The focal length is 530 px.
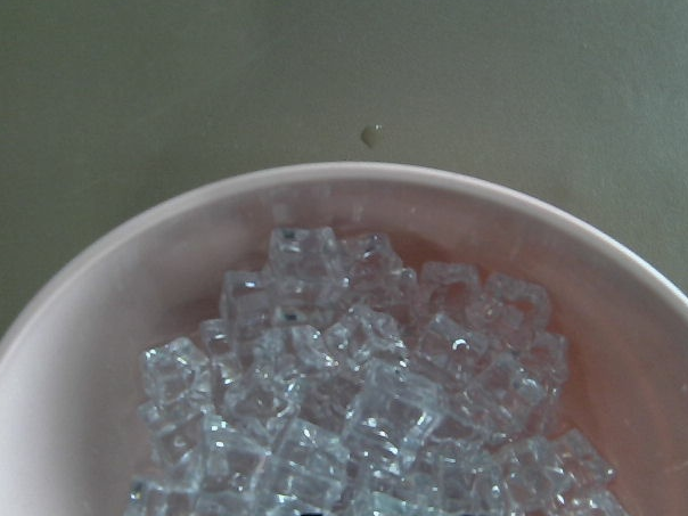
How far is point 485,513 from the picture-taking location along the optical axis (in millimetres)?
168

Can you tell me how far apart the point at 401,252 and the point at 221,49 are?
0.111m

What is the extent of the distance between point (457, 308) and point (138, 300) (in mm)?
98

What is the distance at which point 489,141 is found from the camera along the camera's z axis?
202 millimetres

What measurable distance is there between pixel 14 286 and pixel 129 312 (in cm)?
10.5

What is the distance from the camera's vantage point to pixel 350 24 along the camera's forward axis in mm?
202

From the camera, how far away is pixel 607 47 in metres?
0.194

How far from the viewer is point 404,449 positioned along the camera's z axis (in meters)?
0.169

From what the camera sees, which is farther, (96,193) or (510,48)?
(96,193)

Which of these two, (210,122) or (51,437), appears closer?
(51,437)

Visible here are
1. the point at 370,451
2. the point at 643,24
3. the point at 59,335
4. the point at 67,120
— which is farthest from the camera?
the point at 67,120

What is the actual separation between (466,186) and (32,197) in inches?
7.52

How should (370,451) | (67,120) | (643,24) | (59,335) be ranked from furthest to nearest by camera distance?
(67,120) > (643,24) > (370,451) > (59,335)

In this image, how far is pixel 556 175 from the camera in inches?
7.90

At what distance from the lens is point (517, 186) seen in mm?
202

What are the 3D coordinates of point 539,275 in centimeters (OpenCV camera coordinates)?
(5.6, 0.5, 15.0)

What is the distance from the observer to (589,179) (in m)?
0.200

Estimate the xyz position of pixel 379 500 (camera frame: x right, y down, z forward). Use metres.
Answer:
(0.011, 0.077, 0.166)

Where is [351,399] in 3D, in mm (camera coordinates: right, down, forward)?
(2, 46, 170)

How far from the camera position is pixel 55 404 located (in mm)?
150

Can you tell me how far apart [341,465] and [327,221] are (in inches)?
3.10

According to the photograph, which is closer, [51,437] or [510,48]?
[51,437]

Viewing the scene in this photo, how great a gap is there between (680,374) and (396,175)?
0.092 m
